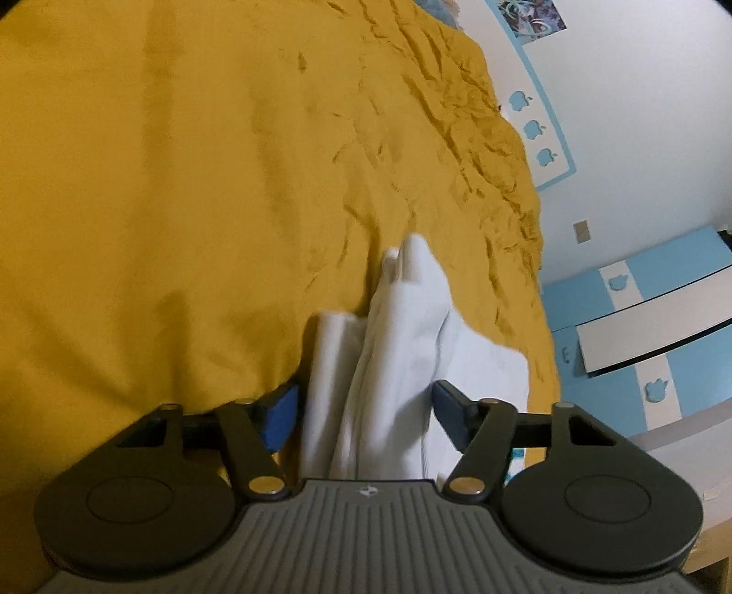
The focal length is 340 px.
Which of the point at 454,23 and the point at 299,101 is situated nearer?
the point at 299,101

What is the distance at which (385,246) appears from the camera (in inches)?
9.02

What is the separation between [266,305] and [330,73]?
255 mm

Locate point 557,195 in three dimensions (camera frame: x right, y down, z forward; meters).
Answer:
(1.126, -0.655, 1.687)

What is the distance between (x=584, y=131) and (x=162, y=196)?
1.99m

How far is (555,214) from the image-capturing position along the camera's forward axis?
5.849 feet

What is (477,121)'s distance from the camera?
98.8 cm

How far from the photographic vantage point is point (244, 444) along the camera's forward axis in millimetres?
74

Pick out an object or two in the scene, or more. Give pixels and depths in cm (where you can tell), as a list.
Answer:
- rumpled bedspread (184,204): 10.4 cm
- small white garment (393,347)

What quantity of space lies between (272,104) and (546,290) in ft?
7.94

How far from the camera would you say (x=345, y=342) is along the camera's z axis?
0.479 feet

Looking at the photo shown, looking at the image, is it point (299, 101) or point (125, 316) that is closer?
point (125, 316)

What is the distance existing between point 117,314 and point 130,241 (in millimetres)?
24

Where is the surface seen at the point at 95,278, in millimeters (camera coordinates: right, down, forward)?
(-75, -8, 72)

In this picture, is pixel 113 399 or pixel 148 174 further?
pixel 148 174

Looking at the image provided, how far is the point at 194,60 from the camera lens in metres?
0.12

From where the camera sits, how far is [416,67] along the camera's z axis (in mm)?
708

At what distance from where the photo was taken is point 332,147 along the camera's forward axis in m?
0.21
